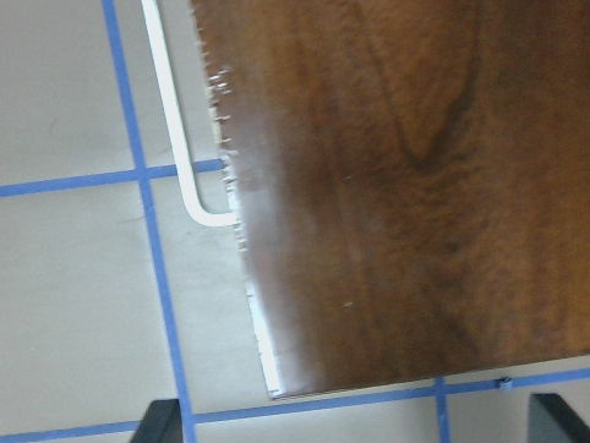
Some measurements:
Looking at this photo, is the spot at pixel (524, 223) or the spot at pixel (50, 42) farther from where the picture was taken?
A) the spot at pixel (524, 223)
B) the spot at pixel (50, 42)
B) the spot at pixel (50, 42)
Estimate the depth separation of the spot at pixel (498, 414) relative to the spot at pixel (574, 342).
A) 0.452 meters
B) 0.865 meters
C) 0.236 meters
D) 0.123 meters
C) 0.236 meters
What's the camera depth reading for the spot at pixel (15, 214)?
A) 0.516 meters
B) 0.259 meters
C) 0.366 meters
D) 0.183 meters
A) 0.516 meters
